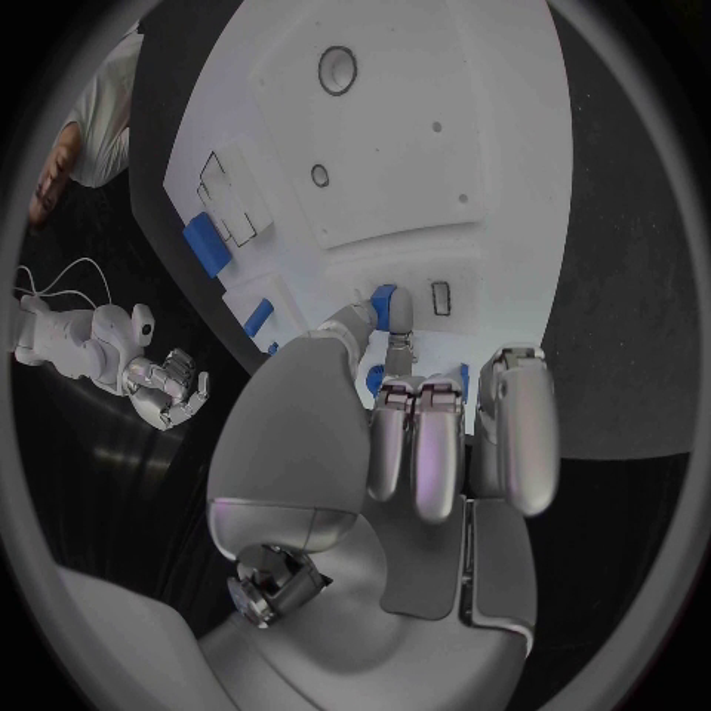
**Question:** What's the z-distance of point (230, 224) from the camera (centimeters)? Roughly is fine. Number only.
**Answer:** 14

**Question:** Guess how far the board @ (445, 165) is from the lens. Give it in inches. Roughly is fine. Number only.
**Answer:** 3

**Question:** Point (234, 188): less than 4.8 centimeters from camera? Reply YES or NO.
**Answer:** NO.

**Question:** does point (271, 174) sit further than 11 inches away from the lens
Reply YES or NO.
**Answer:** NO.

